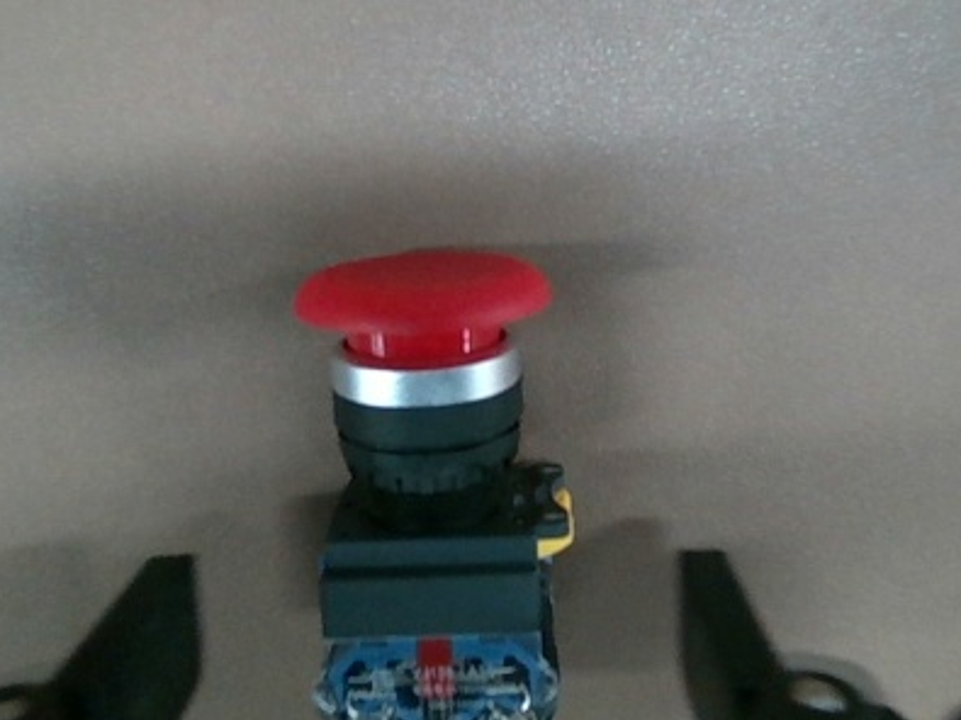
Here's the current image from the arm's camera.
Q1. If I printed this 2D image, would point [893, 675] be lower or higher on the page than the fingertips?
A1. Lower.

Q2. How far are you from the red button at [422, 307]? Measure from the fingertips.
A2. 5.4 centimeters.

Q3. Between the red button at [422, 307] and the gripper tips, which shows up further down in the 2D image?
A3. The gripper tips.

